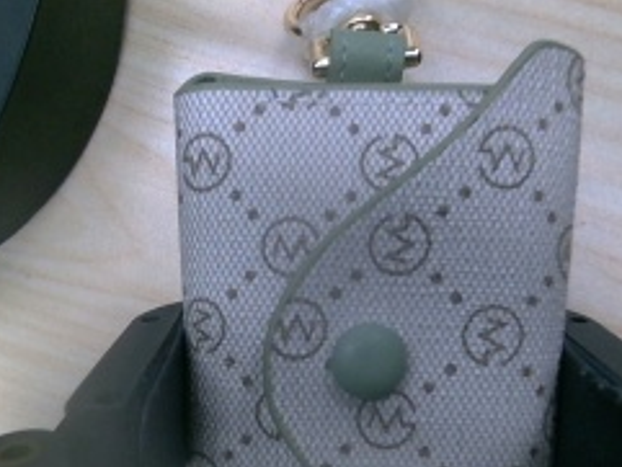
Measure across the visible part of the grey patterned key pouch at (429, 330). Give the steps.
Actual span ≈ 5.4 cm
Edge pixels: (187, 330), (561, 330)
Apparent span = 561 − 187 = 374 px
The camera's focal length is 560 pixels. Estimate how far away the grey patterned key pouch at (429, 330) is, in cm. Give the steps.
Depth = focal length × actual span / apparent span = 560 × 5.4 / 374 = 8.1 cm
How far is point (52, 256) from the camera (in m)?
0.139
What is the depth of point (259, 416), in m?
0.082
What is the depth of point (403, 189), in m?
0.075
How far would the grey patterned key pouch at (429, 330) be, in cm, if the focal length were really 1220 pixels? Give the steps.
Depth = focal length × actual span / apparent span = 1220 × 5.4 / 374 = 17.6 cm
